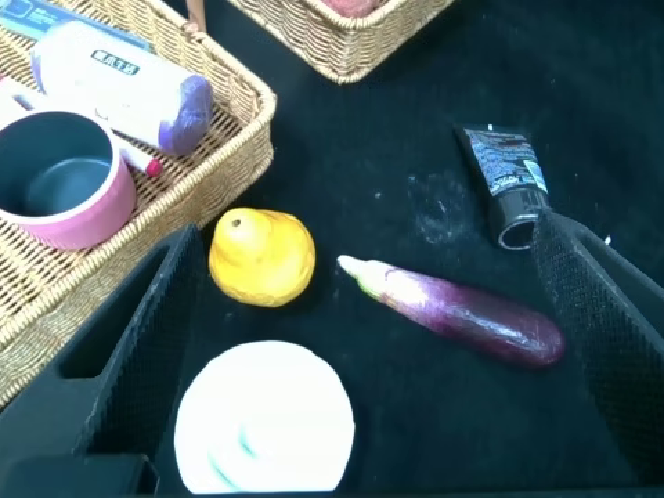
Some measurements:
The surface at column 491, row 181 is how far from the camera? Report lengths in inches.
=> It's roughly 14 in from the lens.
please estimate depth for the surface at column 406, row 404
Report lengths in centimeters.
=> 31 cm.
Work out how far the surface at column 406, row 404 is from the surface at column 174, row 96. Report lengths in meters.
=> My estimate is 0.27 m.
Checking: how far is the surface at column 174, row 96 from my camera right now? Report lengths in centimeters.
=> I'd estimate 31 cm.
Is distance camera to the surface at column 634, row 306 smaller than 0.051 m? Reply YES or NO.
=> NO.
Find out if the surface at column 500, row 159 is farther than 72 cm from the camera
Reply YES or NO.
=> NO.
